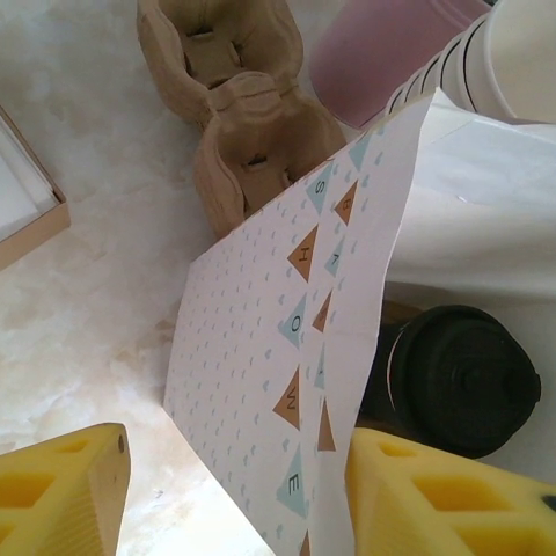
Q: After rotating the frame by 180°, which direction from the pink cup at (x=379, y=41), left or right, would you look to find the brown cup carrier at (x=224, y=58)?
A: right
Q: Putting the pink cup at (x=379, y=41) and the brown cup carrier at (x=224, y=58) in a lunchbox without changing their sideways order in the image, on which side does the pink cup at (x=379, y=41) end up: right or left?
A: right
